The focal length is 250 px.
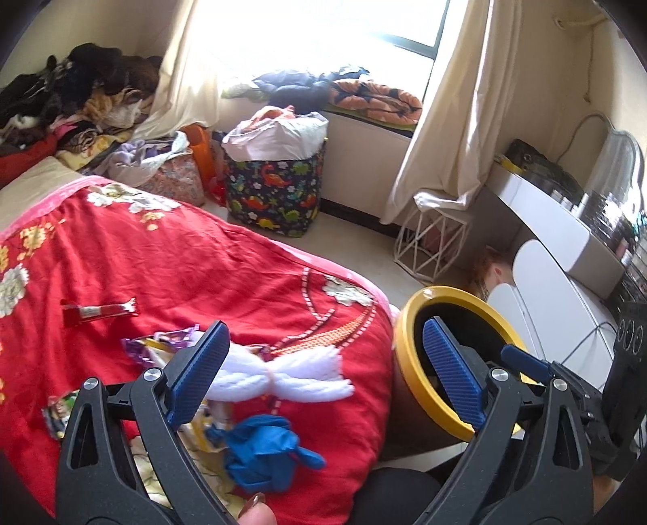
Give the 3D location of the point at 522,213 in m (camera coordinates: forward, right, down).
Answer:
(0.706, 0.750, -0.167)

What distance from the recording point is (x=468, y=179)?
1005mm

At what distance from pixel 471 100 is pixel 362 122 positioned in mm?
612

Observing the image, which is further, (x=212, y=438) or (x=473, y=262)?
(x=473, y=262)

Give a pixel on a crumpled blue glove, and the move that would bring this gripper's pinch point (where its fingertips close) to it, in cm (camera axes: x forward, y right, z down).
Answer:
(263, 448), offset (0.4, -4.2, 10.2)

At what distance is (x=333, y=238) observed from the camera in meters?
1.397

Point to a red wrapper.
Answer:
(96,311)

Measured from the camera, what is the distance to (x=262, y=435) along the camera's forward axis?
147 mm

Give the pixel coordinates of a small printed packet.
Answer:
(60,415)

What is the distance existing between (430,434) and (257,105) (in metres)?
1.683

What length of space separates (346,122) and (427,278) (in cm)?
97.4

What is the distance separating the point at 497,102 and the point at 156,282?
1.402 meters

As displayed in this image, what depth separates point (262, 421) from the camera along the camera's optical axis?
0.158 meters

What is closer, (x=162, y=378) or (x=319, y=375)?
(x=162, y=378)

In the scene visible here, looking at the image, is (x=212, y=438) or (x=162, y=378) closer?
(x=162, y=378)

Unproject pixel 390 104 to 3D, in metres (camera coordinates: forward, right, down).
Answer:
(1.146, 0.368, -0.840)

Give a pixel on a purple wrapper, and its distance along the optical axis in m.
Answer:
(158,343), 0.182 m

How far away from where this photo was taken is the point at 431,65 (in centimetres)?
138.1

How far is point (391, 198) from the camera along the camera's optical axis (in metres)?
1.241

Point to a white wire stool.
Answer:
(432,246)

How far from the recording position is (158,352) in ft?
0.578

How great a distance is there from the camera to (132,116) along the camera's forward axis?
987mm

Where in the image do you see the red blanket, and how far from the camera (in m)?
(242, 282), 0.309 m
